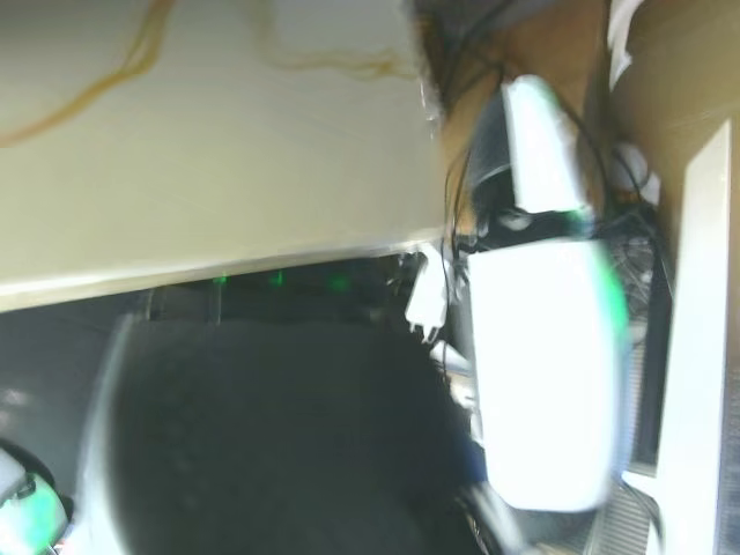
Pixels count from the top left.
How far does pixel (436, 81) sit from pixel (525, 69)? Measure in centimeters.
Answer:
Roughly 18.6 centimeters.
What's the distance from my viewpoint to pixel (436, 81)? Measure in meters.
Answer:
Roughly 0.760 meters.
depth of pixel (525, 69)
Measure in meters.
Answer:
Roughly 0.639 meters.
